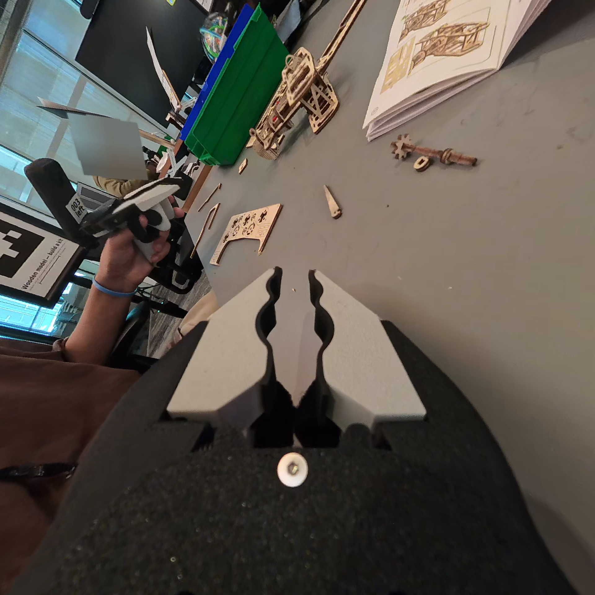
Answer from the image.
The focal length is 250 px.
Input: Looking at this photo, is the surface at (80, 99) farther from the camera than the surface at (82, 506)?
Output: Yes.
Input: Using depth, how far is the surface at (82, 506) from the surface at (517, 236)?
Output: 16.3 centimetres.
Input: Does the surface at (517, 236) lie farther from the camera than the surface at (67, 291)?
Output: No.
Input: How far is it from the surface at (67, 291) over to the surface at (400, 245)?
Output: 520.7 centimetres.
